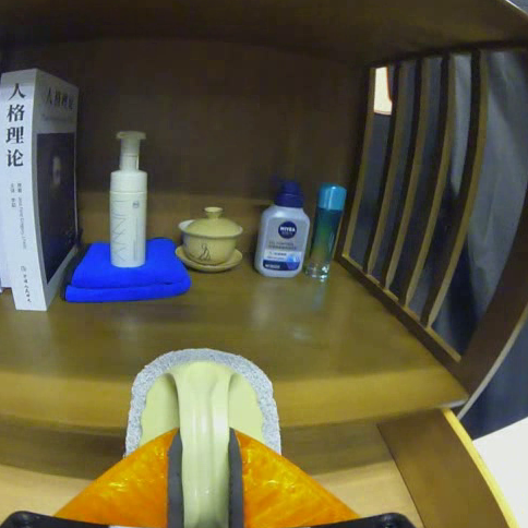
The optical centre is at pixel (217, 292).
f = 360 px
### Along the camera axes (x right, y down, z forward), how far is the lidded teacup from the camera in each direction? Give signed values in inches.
-0.3, -2.8, 16.3

